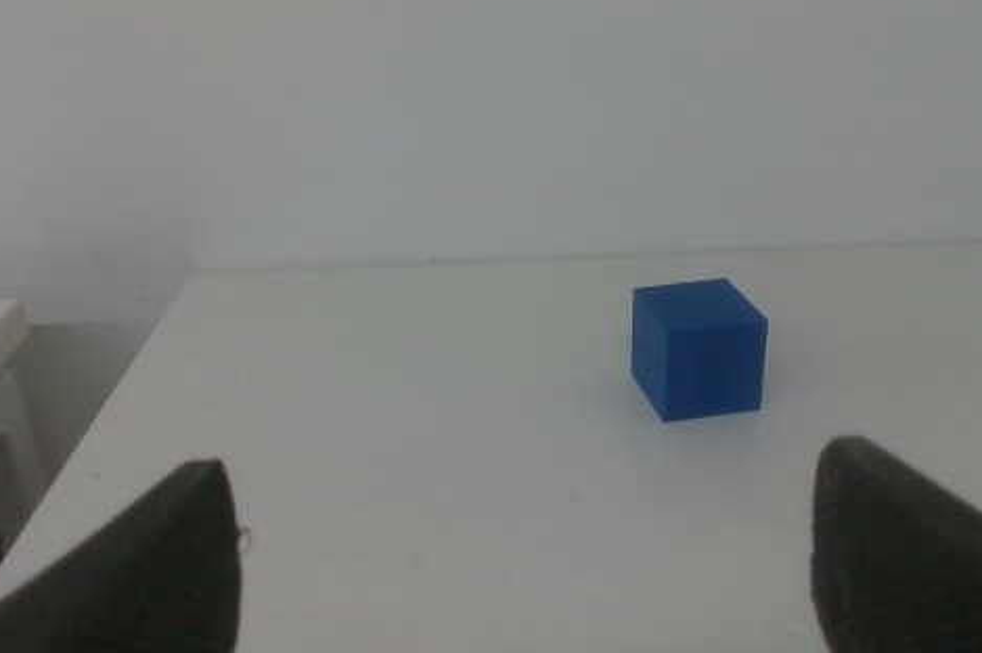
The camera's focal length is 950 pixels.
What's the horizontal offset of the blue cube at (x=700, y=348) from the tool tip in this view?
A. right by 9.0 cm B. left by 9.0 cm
A
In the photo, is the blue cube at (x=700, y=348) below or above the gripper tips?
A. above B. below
A
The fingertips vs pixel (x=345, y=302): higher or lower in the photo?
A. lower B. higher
A
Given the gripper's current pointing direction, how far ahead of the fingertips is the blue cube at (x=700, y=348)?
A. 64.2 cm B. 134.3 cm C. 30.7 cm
C
